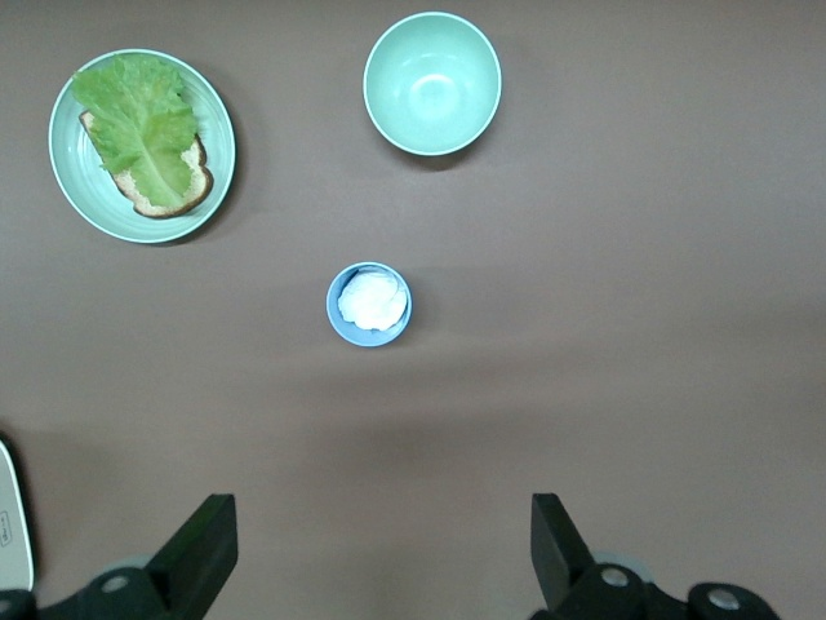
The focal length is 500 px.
Prompt: Straight-line distance, gripper fingertips to the grey-blue cup at (x=371, y=305) (m)?
Response: 0.40

